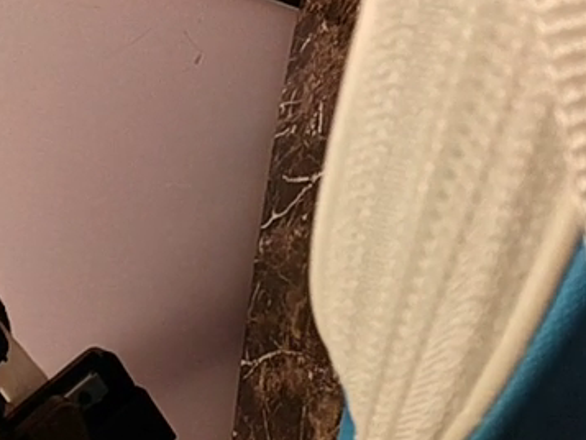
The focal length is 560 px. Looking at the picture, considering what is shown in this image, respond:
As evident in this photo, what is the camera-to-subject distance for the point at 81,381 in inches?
7.61

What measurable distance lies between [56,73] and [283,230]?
1.177ft

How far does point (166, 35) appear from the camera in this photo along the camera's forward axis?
0.732 m

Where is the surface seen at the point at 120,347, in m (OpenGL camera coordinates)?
(-0.208, -0.148, -0.641)

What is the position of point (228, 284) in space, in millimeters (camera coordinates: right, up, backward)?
(-81, -81, -708)

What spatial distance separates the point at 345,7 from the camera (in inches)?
23.68

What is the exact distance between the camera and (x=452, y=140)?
6.4 centimetres

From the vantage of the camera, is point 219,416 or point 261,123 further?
point 261,123

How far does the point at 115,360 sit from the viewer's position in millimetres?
206

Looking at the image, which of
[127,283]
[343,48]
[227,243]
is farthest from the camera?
[227,243]

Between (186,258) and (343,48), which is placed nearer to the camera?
(343,48)

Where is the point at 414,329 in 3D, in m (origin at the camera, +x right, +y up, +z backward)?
(0.015, -0.013, -0.068)

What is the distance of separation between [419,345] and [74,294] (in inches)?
24.84

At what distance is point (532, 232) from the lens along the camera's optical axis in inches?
2.35

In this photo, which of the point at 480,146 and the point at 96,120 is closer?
the point at 480,146

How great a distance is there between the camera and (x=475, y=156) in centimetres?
6.2

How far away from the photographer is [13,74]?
2.101 ft

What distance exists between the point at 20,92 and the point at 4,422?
1.881ft

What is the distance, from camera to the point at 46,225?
2.070 ft

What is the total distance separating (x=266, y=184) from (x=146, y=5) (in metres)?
0.302

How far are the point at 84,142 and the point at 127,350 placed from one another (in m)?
0.259

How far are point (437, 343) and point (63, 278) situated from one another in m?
0.634

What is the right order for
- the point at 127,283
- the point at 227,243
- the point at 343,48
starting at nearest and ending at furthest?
the point at 343,48 < the point at 127,283 < the point at 227,243
